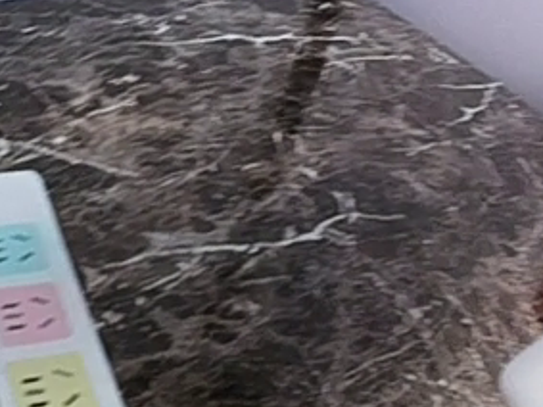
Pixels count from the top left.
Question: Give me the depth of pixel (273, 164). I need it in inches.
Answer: The depth is 19.1 inches.

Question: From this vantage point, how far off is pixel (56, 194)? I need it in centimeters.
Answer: About 39.0 centimeters.

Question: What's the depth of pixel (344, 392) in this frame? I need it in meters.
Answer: It's 0.345 meters away.

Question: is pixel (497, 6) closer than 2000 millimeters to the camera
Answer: yes

